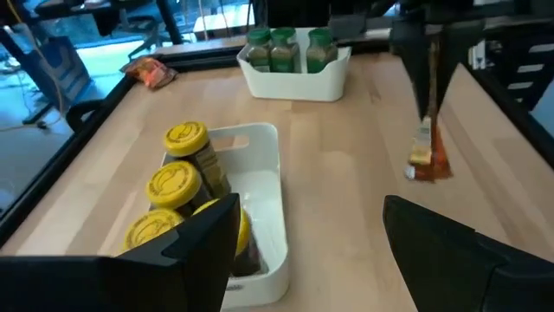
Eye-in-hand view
Would moving the gripper left in the camera's view bring it closer to the yellow lid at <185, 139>?
Answer: yes
If you traced a finger across the picture starting from its right side, would it hit the yellow-lidded jar at <160, 220> after the yellow-lid jar at <247, 265>?
Answer: yes
Rotate the picture 270 degrees clockwise. Does the yellow-lidded jar at <160, 220> end up above or below the yellow-lid jar at <247, 265>?
Answer: below
Splitting the photo down the middle, which half would be wrong to throw away if the yellow lid is needed, left or right?
Answer: left
